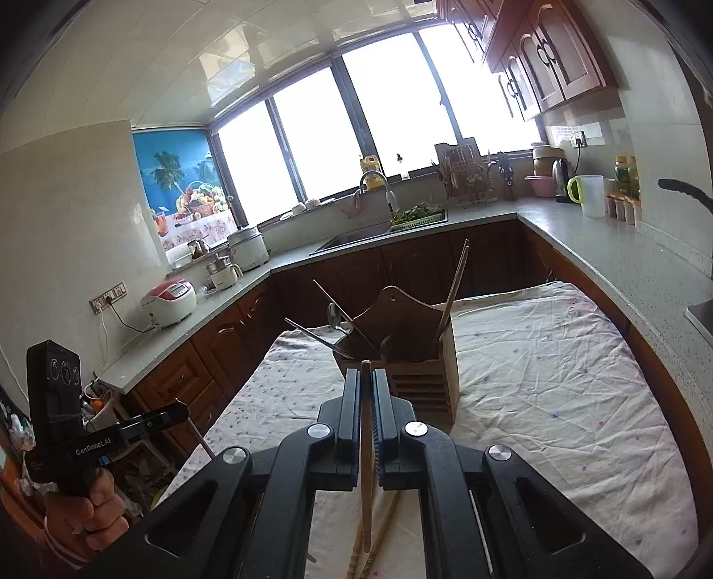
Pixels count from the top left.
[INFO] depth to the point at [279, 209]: 224 centimeters
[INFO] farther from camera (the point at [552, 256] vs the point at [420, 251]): The point at [420, 251]
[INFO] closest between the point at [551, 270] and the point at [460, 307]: The point at [460, 307]
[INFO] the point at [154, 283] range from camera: 137 centimeters
